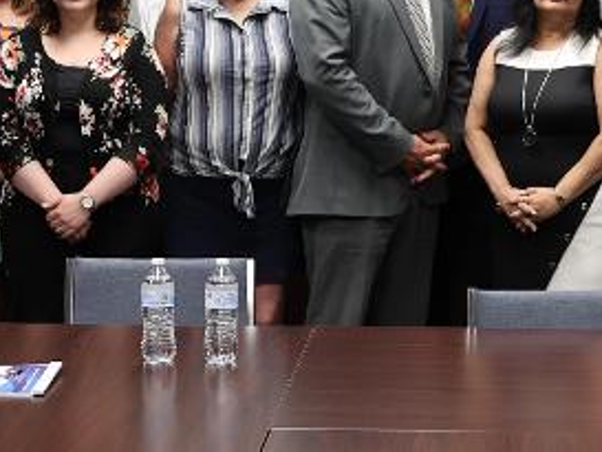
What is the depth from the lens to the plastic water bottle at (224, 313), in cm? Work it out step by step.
Opposite edges: (223, 258), (221, 368)
Physical size across the line of sight ≈ 22.7 cm
Size in the image = √((223 − 221)² + (368 − 258)²) = 110 px
Focal length ≈ 1590 px
Depth = focal length × physical size / size in the image = 1590 × 22.7 / 110 = 328.1 cm
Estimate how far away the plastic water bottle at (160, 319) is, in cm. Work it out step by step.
Opposite edges: (158, 258), (158, 367)
Physical size across the line of sight ≈ 22.6 cm
Size in the image = 367 − 258 = 109 px
Depth = focal length × physical size / size in the image = 1590 × 22.6 / 109 = 329.7 cm
